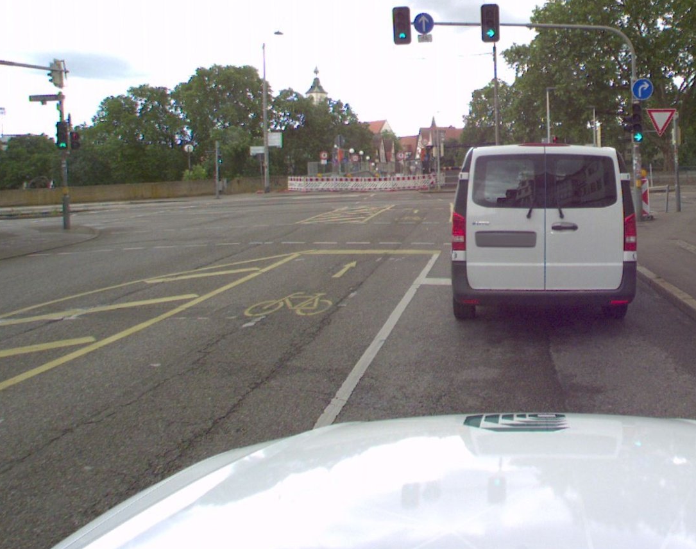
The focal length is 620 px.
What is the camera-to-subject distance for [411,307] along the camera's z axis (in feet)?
24.4

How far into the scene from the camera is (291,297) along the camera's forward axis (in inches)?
331

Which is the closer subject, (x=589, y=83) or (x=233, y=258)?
(x=233, y=258)

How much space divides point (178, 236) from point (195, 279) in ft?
25.4

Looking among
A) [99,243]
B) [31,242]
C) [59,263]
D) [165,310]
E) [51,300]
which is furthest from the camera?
[31,242]

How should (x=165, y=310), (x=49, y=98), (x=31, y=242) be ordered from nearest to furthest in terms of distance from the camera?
1. (x=165, y=310)
2. (x=31, y=242)
3. (x=49, y=98)

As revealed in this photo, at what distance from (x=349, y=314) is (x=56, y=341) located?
2.72m

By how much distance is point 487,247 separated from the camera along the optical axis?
5.85 metres

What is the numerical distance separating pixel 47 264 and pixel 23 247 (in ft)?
14.0

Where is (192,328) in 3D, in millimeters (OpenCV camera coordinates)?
(-1447, 488, 7040)

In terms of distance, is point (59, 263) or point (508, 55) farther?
point (508, 55)

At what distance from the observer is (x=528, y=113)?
4546cm

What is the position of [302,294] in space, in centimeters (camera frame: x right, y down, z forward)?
(-48, 23, 852)

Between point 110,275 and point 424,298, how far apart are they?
553 centimetres

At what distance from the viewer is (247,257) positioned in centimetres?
1221

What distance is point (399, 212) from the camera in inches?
871

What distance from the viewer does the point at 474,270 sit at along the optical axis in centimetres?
588

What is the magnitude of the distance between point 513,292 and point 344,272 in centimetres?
463

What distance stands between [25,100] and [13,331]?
14.9 meters

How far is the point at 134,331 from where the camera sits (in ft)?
23.5

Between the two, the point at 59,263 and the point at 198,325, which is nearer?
the point at 198,325

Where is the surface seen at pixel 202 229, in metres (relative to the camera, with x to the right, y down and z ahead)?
(-3.90, -1.40, 19.58)

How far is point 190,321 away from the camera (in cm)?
740
